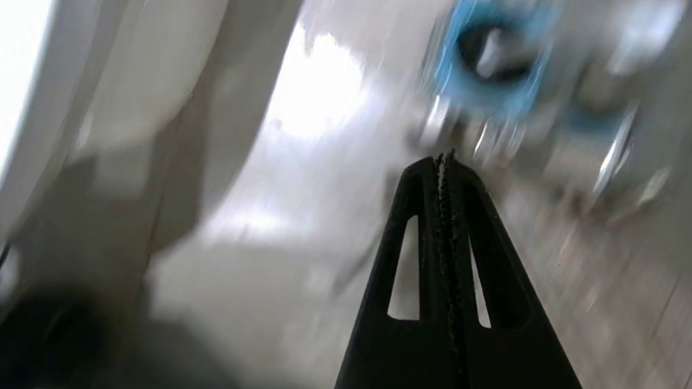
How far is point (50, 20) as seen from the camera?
22.8 cm

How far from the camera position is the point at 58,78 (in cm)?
25.0

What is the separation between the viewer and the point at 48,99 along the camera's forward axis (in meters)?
0.249

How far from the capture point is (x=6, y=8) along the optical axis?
8.42 inches
